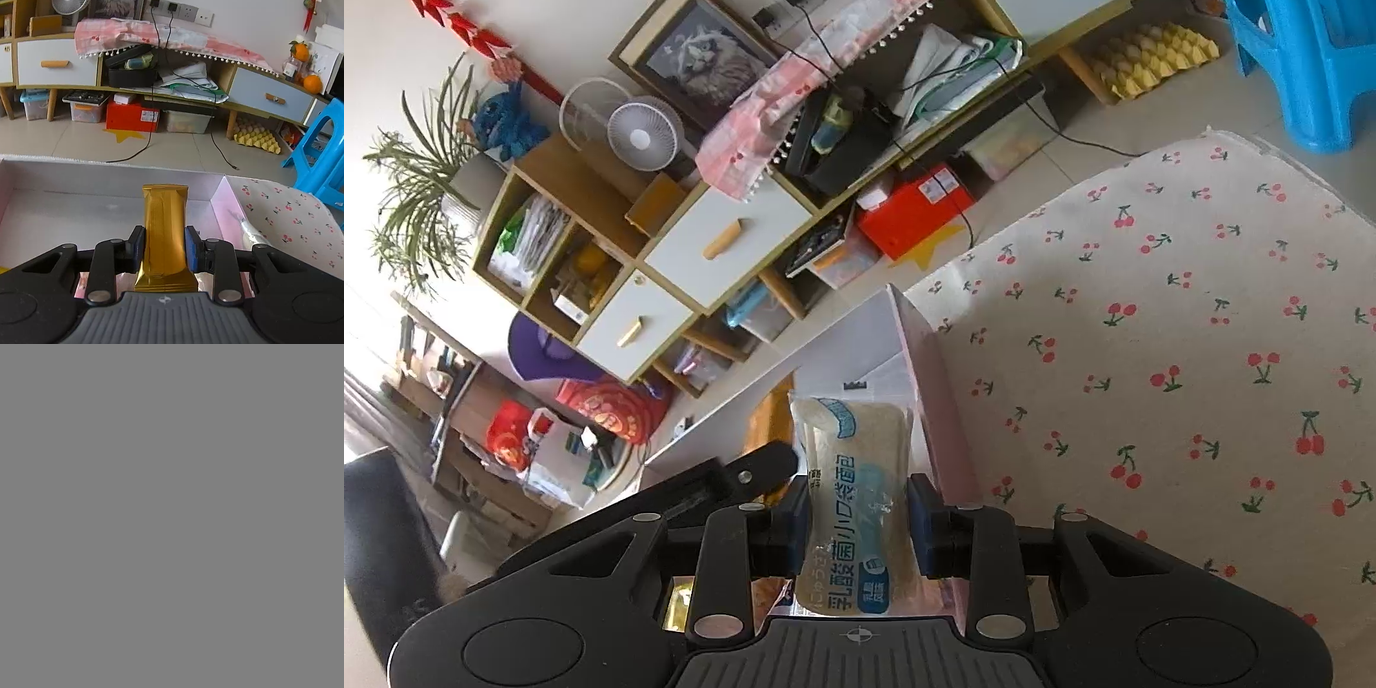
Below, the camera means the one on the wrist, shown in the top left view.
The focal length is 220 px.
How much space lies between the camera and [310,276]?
62 mm

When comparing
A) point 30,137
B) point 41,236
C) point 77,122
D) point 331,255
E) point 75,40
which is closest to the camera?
point 41,236

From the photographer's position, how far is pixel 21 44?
613mm

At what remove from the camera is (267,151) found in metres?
1.101

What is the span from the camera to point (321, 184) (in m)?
0.723

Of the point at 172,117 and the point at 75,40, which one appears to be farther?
the point at 172,117

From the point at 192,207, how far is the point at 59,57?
0.799 m

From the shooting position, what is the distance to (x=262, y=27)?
91.5 centimetres

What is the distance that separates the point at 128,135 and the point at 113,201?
73.1 centimetres

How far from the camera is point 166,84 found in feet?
2.770

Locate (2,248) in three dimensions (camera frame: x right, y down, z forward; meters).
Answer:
(-0.156, 0.069, 0.151)

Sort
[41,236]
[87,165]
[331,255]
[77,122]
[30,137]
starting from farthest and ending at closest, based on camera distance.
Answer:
[77,122]
[30,137]
[331,255]
[87,165]
[41,236]

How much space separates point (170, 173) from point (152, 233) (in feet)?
0.332

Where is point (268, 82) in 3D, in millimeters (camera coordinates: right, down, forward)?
(426, -398, 860)

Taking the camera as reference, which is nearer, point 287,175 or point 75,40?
point 75,40

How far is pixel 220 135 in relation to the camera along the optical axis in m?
1.091

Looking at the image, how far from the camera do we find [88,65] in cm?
74.2

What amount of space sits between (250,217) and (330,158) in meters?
0.647

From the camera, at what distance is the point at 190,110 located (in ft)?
3.061

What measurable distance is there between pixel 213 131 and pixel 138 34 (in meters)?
0.609

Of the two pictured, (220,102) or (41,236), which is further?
(220,102)

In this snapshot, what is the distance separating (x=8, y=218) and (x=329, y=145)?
0.932m

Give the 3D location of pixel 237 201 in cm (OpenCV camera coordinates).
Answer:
(7.0, 3.1, 22.8)
